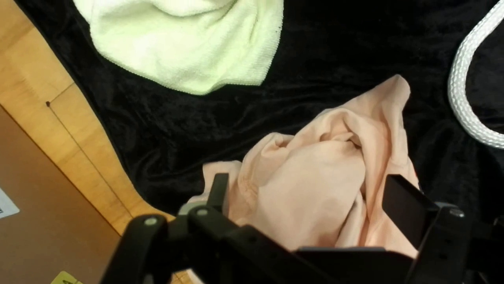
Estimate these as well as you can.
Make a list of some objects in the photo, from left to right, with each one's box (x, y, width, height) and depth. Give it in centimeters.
- brown cardboard box: [0, 108, 119, 176], 25.0 cm
- black velvet cloth: [16, 0, 488, 221], 28.5 cm
- light yellow towel: [74, 0, 209, 95], 28.8 cm
- peach cloth: [203, 75, 215, 183], 22.5 cm
- white rope: [448, 0, 56, 149], 26.5 cm

